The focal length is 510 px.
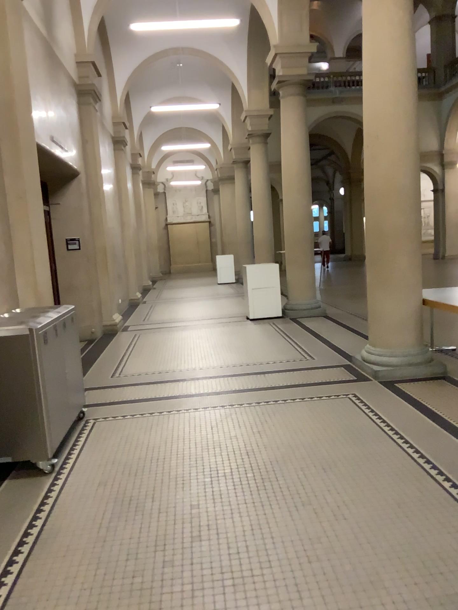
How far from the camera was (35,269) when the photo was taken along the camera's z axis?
481 cm

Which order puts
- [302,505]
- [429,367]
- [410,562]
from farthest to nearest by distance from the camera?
[429,367] → [302,505] → [410,562]

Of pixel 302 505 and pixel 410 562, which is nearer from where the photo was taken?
pixel 410 562

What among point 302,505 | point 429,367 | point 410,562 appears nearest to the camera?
point 410,562

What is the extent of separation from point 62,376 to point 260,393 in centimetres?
181

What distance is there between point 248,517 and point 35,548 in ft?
3.56

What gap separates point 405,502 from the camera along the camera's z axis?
272cm

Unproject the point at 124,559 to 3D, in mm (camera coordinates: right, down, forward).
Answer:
(-502, 1219, 2402)

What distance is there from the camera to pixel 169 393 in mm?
4789

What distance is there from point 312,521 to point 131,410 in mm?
2323

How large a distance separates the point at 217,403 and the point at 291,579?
2437mm

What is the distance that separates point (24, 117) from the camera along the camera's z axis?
4.57m

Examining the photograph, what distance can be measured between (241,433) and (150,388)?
4.46ft

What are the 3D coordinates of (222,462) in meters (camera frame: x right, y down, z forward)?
(-0.05, 1.06, 3.38)

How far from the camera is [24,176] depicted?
4.59 meters

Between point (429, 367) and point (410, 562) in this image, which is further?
point (429, 367)

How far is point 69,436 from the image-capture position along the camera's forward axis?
12.8ft

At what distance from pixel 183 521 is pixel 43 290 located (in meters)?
3.09

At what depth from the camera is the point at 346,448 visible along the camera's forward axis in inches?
136

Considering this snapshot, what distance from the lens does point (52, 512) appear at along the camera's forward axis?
288 cm

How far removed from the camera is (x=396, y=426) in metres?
3.74

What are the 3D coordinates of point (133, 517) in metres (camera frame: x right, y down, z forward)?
(-0.53, 1.17, 2.77)
